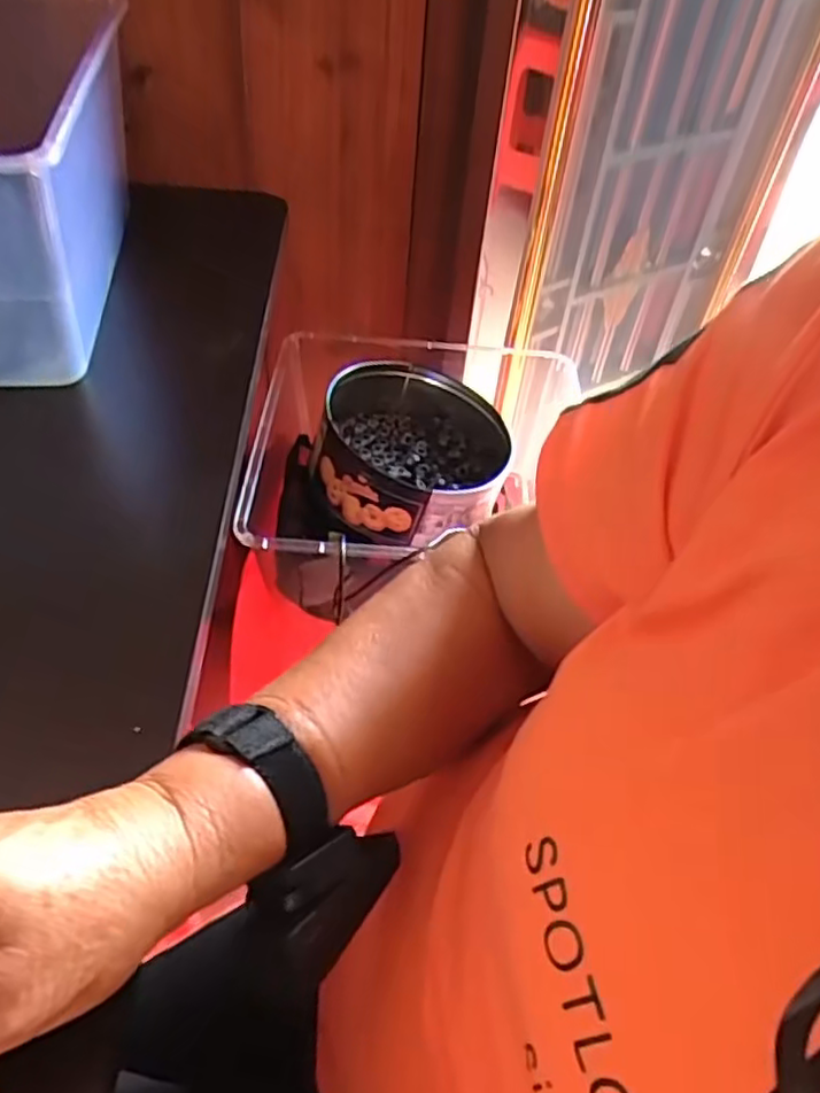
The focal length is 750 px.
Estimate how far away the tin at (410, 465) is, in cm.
72.3
